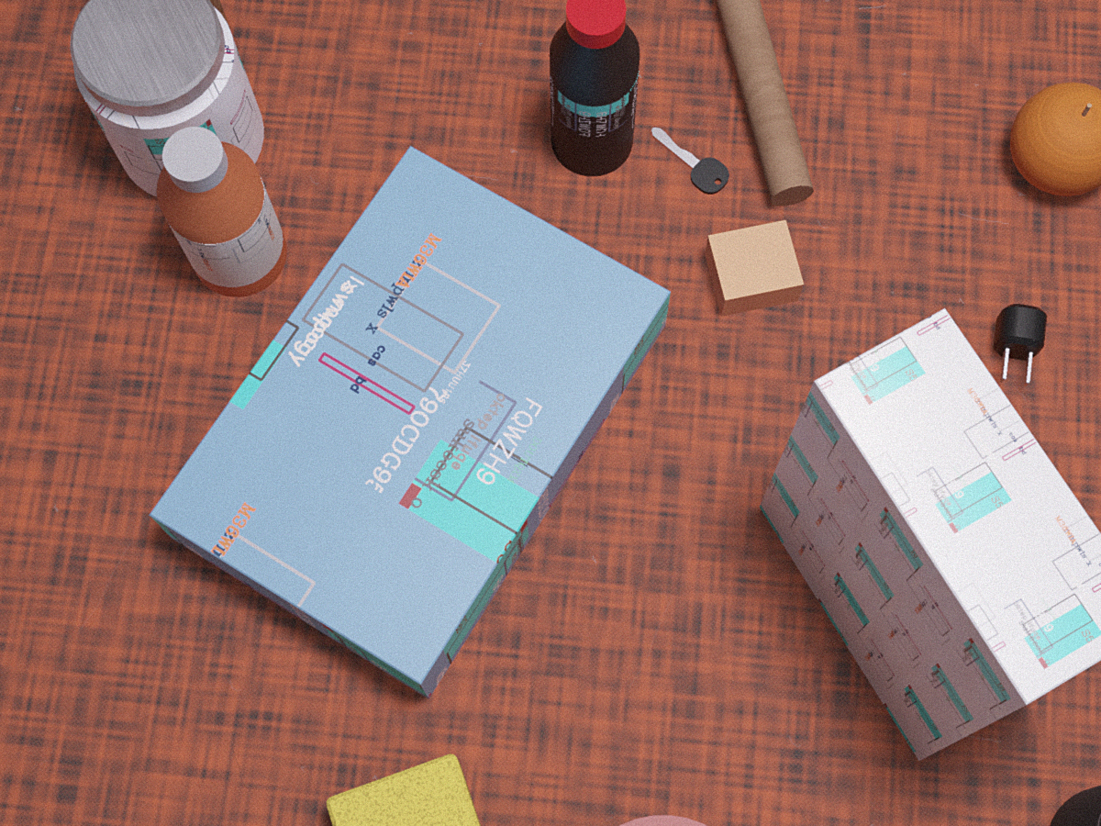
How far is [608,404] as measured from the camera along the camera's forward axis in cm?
88.2

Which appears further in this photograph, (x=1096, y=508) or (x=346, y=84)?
(x=346, y=84)

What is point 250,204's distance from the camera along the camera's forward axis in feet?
2.780

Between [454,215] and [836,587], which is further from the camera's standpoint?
[454,215]

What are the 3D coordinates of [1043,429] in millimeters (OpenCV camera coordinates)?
(269, 9, 898)

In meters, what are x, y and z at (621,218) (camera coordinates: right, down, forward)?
(0.041, -0.111, 0.939)

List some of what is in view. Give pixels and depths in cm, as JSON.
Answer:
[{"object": "plug", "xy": [1019, 335], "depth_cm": 88.5}, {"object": "key", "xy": [700, 169], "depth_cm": 94.5}]

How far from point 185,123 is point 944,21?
0.447 meters

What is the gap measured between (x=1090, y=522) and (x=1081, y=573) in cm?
2.2

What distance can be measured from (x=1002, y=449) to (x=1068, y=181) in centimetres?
28.4

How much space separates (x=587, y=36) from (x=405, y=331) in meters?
0.179

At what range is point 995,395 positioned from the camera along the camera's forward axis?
2.245ft

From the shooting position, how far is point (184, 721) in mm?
854

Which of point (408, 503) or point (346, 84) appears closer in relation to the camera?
point (408, 503)

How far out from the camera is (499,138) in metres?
0.955

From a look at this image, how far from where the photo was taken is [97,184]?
0.949 meters

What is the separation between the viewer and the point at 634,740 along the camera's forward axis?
84.9cm

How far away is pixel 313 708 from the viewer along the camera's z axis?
2.806ft
